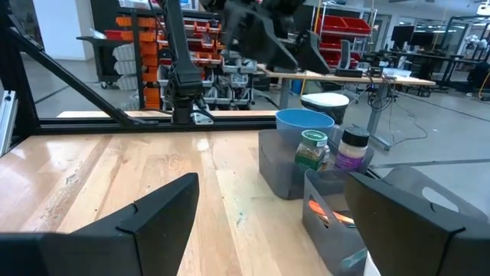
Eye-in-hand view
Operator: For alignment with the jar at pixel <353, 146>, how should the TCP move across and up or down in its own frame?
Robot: Go 17.9 cm to the right and 11.1 cm down.
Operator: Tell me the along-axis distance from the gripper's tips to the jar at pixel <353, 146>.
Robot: 31.0 cm or so.
